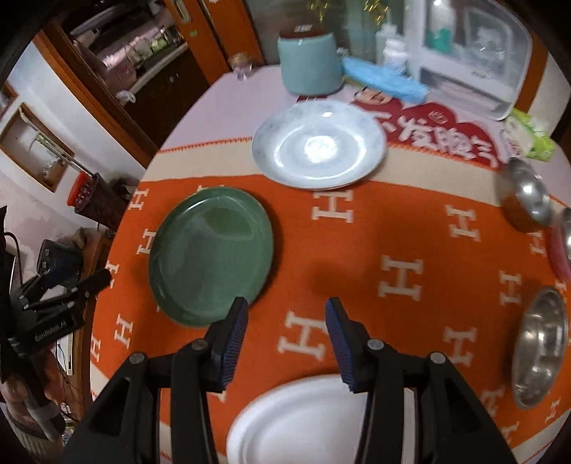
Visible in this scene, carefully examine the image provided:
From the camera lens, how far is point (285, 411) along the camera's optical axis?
16.8 cm

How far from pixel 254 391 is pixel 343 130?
353 millimetres

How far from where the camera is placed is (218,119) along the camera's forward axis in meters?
0.367

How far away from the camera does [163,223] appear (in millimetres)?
269

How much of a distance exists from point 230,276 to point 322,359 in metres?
0.133

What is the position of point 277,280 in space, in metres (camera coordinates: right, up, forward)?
(-0.009, -0.037, 0.230)

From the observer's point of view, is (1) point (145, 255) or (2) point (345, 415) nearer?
(2) point (345, 415)

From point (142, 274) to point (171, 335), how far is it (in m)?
0.106

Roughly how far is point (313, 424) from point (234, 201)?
27.1 centimetres

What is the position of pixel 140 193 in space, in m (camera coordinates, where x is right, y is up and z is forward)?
(-0.278, 0.099, 0.339)

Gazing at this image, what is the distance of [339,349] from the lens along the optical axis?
0.288 feet

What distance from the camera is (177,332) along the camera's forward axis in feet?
0.757

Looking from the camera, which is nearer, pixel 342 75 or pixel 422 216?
pixel 422 216

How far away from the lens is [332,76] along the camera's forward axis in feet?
0.979

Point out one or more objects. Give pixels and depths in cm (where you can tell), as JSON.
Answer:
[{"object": "teal jar", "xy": [308, 62], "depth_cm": 26.7}, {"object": "pale blue plate", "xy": [318, 142], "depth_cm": 28.1}, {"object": "blue mask", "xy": [382, 81], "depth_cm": 29.0}, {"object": "pink bowl", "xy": [560, 245]}, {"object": "large white plate", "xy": [303, 424], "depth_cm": 16.4}, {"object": "white appliance", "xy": [471, 53]}]

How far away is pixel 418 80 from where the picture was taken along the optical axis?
26.9cm

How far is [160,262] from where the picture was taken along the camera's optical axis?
25.9 cm

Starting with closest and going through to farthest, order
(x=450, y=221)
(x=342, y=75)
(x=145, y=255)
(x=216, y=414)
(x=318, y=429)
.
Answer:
(x=318, y=429) → (x=216, y=414) → (x=450, y=221) → (x=145, y=255) → (x=342, y=75)
